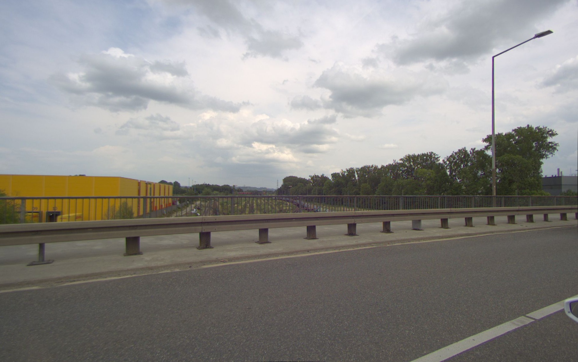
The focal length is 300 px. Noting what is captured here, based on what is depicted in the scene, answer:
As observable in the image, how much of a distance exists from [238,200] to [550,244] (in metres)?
8.40

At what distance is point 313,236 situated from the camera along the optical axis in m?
7.21

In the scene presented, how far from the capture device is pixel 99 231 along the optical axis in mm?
4928

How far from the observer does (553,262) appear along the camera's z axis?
18.4ft

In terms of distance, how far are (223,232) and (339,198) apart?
16.8ft

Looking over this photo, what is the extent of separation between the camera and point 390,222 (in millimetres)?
10436

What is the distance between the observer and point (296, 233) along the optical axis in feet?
25.2

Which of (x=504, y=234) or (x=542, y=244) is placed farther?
(x=504, y=234)

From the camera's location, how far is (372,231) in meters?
8.16

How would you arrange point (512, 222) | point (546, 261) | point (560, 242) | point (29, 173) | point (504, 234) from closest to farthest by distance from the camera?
1. point (546, 261)
2. point (560, 242)
3. point (504, 234)
4. point (512, 222)
5. point (29, 173)

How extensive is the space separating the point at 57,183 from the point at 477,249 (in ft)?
324

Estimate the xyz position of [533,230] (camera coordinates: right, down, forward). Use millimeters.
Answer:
(8105, 1506, 9925)

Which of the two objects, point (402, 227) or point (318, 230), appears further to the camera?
point (402, 227)

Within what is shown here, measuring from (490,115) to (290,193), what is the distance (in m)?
13.1

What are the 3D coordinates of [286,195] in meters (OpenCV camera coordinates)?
(-0.17, 0.42, 10.15)

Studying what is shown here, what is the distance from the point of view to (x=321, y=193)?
10908 mm

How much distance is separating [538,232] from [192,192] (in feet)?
35.2

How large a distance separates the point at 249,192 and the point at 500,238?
7.21 metres

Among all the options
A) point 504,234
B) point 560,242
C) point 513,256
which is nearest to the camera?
point 513,256

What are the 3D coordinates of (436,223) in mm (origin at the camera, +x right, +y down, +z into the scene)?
(5092, 1341, 10384)

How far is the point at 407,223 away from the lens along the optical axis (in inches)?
399

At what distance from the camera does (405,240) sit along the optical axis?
291 inches
